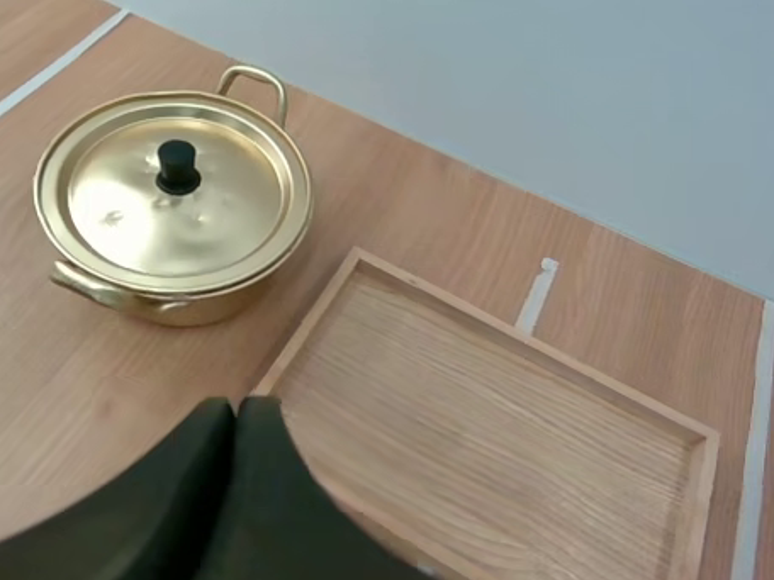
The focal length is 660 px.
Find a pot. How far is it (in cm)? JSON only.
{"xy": [175, 199], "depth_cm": 40.2}
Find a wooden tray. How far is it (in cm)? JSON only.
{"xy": [496, 409], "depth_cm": 41.6}
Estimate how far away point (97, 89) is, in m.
0.566
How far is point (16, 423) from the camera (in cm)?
38.8
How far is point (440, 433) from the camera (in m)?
0.403
